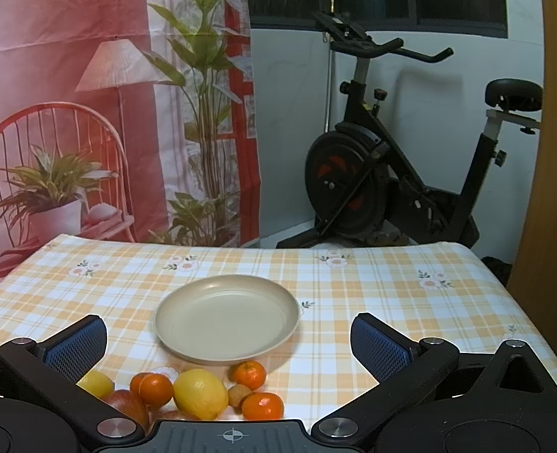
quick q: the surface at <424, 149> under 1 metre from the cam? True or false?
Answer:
False.
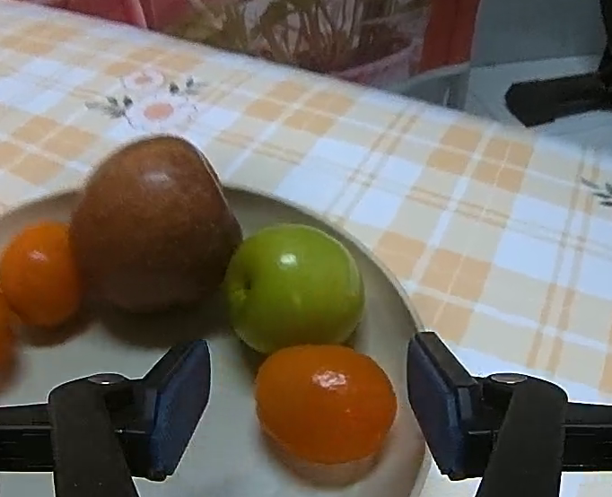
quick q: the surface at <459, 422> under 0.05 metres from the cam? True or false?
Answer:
False.
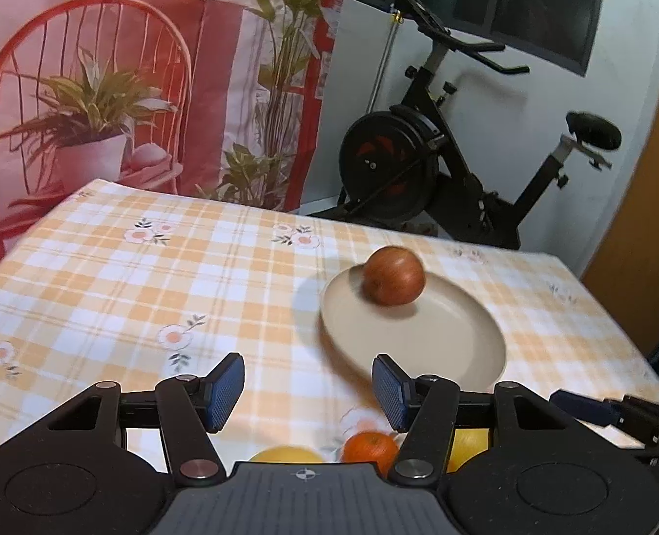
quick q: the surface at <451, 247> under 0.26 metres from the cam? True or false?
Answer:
False.
